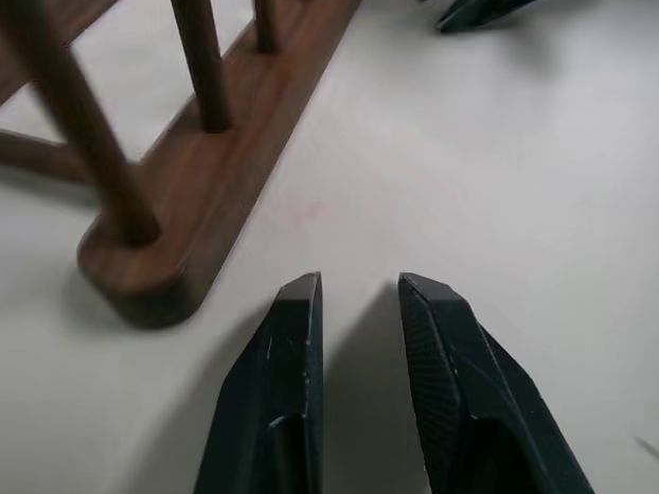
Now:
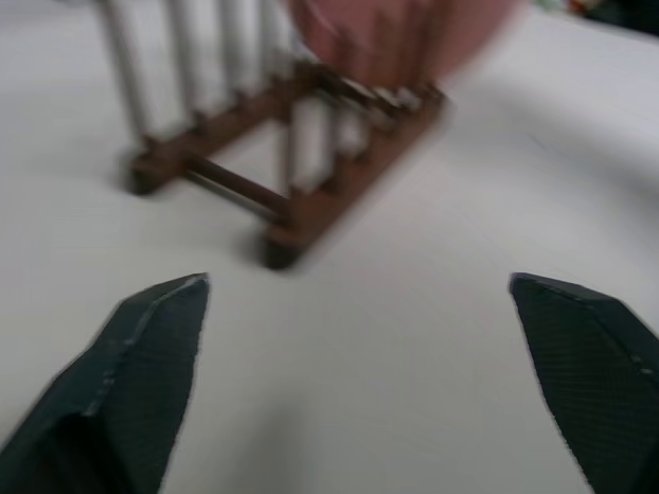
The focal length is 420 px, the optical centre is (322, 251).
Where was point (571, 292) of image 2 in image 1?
on the gripper
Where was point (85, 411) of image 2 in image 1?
on the gripper
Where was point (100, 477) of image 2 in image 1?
on the gripper
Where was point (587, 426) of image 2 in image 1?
on the gripper
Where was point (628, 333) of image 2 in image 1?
on the gripper
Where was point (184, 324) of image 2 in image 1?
on the gripper
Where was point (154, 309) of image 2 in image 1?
on the gripper
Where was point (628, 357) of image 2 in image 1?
on the gripper
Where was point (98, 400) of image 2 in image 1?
on the gripper
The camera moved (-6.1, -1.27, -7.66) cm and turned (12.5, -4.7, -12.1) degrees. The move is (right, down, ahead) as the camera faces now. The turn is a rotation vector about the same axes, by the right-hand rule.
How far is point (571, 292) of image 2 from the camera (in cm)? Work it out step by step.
Match in image 1: it moves with the camera, so can't triangulate
Depth by eye ≈ 8.2 cm
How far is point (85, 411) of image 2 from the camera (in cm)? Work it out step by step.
Match in image 1: it moves with the camera, so can't triangulate
Depth by eye ≈ 5.5 cm
